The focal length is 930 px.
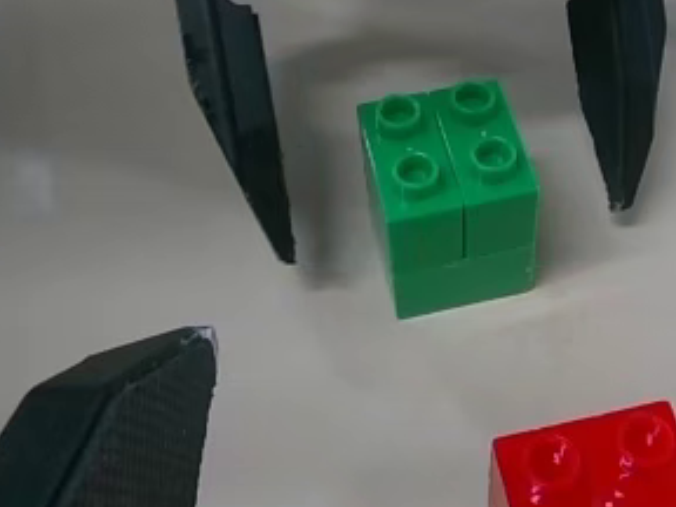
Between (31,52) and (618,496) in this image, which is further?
(31,52)

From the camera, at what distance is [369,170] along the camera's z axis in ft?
0.62

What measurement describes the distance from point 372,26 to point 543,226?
0.243 ft

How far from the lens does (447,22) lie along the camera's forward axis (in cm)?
24.1

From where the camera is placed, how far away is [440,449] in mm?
178

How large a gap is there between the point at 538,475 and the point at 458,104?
0.08 m

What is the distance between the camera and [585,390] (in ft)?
0.60

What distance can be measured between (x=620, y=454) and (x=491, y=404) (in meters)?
0.04

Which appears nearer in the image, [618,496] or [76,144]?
[618,496]

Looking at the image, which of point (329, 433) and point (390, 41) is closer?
point (329, 433)

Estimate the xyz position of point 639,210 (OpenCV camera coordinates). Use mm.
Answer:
(69, -10, 206)

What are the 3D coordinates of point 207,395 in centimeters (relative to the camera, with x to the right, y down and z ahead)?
(-1.3, 1.5, 9.9)

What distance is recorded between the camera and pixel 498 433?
17.9 cm

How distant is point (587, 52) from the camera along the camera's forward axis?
0.20 m

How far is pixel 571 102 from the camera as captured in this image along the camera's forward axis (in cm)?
22.5

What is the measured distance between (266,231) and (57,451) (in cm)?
12.0

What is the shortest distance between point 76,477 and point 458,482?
11.7 cm

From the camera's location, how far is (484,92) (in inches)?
7.31

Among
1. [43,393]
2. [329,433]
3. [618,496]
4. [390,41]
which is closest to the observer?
[43,393]

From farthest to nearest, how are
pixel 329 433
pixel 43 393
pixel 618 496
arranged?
pixel 329 433 > pixel 618 496 > pixel 43 393

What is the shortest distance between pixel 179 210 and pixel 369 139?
55 mm

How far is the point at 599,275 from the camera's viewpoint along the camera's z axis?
19.7 centimetres

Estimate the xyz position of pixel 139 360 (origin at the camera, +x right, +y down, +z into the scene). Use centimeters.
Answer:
(-1.7, 0.9, 8.5)
